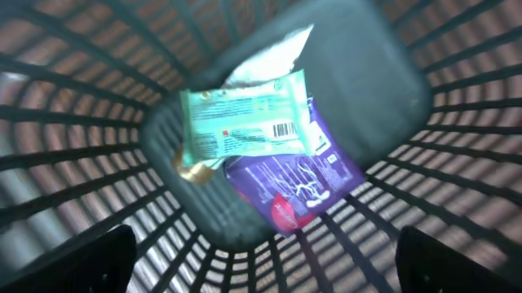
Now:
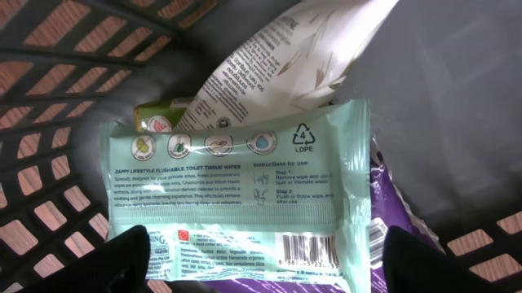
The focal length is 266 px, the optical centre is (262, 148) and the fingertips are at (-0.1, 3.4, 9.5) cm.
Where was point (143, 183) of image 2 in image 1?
[206, 109]
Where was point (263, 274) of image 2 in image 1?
[264, 144]
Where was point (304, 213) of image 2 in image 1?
[281, 113]
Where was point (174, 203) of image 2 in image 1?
[221, 116]
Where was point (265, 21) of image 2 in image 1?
[254, 53]
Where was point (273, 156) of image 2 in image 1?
[265, 93]
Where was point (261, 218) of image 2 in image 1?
[262, 118]
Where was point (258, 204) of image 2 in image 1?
[261, 112]
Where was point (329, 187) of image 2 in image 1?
[290, 102]
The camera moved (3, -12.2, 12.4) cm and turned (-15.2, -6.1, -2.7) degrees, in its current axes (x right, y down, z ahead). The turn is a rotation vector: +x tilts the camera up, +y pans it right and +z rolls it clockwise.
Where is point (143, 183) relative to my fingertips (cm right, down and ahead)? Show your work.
Same point in image 1: (206, 109)
Lens distortion: small
With the camera's turn undone = (206, 109) rotated by (15.2, 6.1, 2.7) degrees = (236, 31)
Disparity in y = 31 − 183 = -152 px
Pixels from centre = 31 − 148 = -117 px
Depth = (focal length × move down − pixels from centre × move ahead) / disparity = (266 × (-12.2) − (-117) × 12.4) / (-152) = (-3245.2 − (-1450.8)) / (-152) = -1794.4 / (-152) = 11.8 cm
Right of the camera = (x − centre x) × depth / focal length = (143 − 262) × 11.8 / 266 = -5.3 cm
Down from the camera = (y − centre y) × depth / focal length = (183 − 148) × 11.8 / 266 = 1.6 cm
Offset = (right, down, depth) − fingertips = (-5.3, 1.6, 11.8) − (-0.1, 3.4, 9.5) = (-5.2, -1.8, 2.3) cm
Would the fingertips close on that exact spot? no
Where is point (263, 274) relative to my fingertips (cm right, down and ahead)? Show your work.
Same point in image 1: (264, 144)
Lens distortion: small
With the camera's turn undone = (264, 144) rotated by (15.2, 6.1, 2.7) degrees = (295, 72)
Disparity in y = 72 − 274 = -202 px
Pixels from centre = 72 − 148 = -76 px
Depth = (focal length × move down − pixels from centre × move ahead) / disparity = (266 × (-12.2) − (-76) × 12.4) / (-202) = (-3245.2 − (-942.4)) / (-202) = -2302.8 / (-202) = 11.4 cm
Right of the camera = (x − centre x) × depth / focal length = (263 − 262) × 11.4 / 266 = 0.0 cm
Down from the camera = (y − centre y) × depth / focal length = (274 − 148) × 11.4 / 266 = 5.4 cm
Offset = (right, down, depth) − fingertips = (0.0, 5.4, 11.4) − (-0.1, 3.4, 9.5) = (0.1, 2.0, 1.9) cm
Would the fingertips close on that exact spot? no
